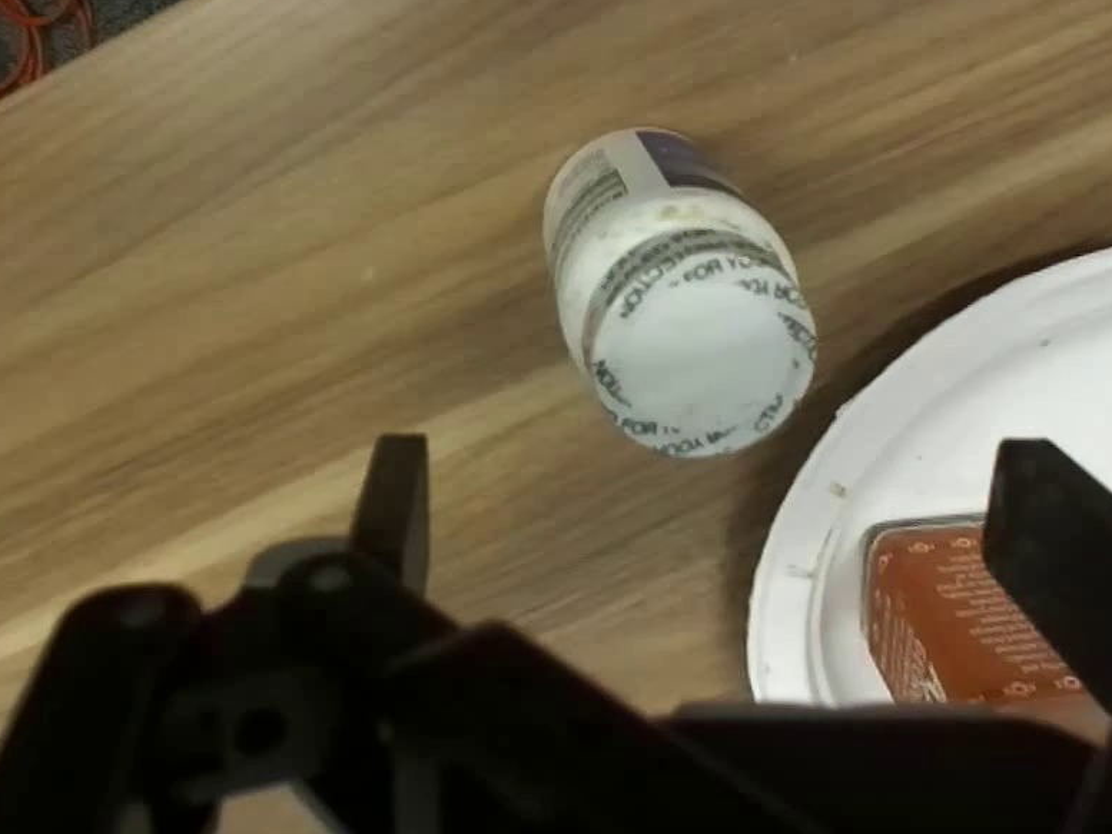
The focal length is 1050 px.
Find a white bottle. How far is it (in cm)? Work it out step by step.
Position in the image: (677, 292)
Endpoints: (563, 329), (788, 252)
Size in pixels = √((788 − 563)² + (329 − 252)²) = 238 px
Physical size ≈ 4.3 cm
Depth = focal length × physical size ÷ size in pixels = 1050 × 4.3 ÷ 238 = 19.0 cm
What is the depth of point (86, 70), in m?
0.240
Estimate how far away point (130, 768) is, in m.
0.087
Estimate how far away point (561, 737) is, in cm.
8.4
